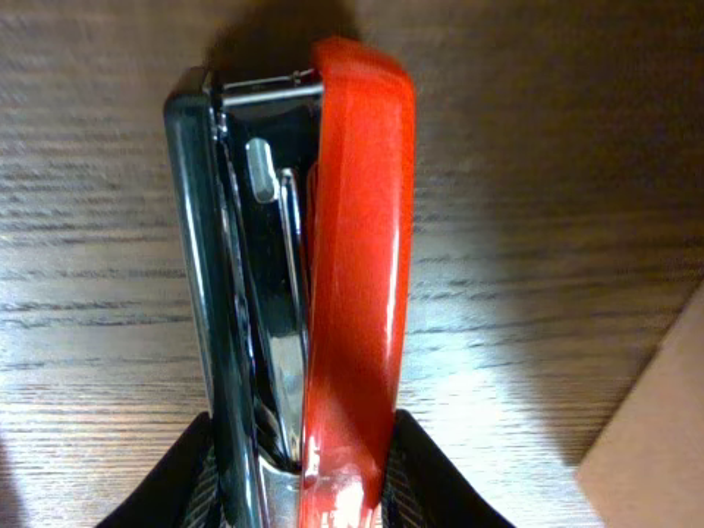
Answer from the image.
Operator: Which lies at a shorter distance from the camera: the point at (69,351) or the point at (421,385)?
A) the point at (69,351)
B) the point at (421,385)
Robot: A
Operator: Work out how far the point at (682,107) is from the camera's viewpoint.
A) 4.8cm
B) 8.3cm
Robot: B
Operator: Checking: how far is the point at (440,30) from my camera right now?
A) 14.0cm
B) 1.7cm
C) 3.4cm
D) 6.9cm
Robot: D
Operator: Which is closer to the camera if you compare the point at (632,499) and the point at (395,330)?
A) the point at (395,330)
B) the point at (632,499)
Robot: A
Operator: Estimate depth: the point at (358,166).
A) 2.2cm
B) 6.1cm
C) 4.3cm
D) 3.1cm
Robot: B
